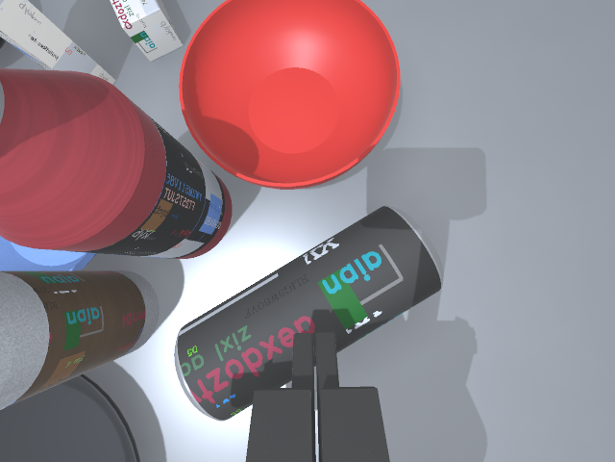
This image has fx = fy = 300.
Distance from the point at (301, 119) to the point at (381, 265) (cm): 12
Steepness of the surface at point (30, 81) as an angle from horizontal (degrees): 57
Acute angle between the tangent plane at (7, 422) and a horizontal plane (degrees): 0
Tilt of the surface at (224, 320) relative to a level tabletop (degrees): 42
